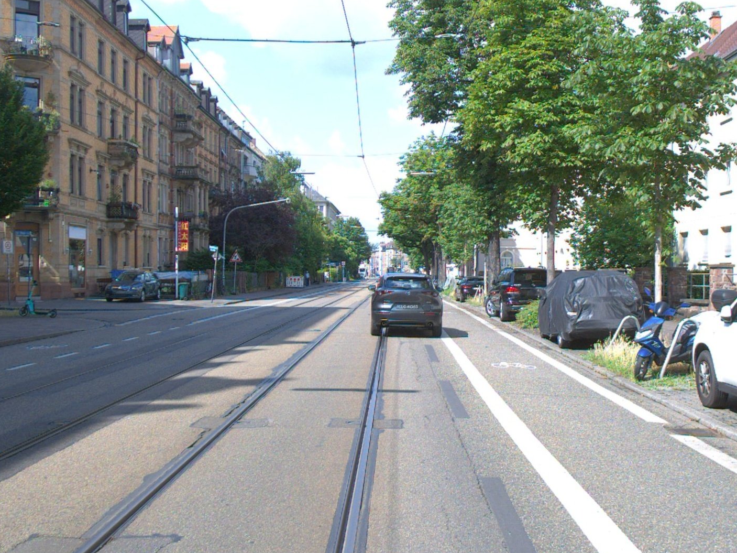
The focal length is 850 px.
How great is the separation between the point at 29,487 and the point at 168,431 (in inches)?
85.4

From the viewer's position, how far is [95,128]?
49.9m

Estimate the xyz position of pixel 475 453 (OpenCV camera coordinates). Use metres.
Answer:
(0.94, 1.48, 7.38)

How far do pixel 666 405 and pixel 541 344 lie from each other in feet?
29.9

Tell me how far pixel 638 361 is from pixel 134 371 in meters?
8.03

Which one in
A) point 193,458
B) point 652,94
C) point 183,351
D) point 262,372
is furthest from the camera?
point 183,351

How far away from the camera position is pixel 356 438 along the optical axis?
7978 mm

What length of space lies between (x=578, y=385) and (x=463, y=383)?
1.82 metres

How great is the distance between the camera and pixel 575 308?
18266 mm

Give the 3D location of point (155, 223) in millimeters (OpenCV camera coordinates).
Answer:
(-15280, -3668, 61687)

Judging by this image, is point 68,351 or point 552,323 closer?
point 68,351

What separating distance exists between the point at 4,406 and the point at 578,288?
40.0 feet

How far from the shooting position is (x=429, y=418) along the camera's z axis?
30.0 feet

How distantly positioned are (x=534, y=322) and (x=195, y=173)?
46533 mm

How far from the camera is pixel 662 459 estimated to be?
731 cm

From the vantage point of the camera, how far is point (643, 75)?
1396 cm

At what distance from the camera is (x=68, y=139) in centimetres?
4550

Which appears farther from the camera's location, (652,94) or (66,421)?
(652,94)

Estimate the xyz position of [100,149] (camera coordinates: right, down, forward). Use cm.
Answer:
(-1579, -716, 5093)

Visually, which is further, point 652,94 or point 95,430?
point 652,94

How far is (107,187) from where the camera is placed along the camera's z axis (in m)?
52.0

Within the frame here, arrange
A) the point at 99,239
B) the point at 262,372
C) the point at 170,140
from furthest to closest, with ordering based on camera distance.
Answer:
the point at 170,140
the point at 99,239
the point at 262,372

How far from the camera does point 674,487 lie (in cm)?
626
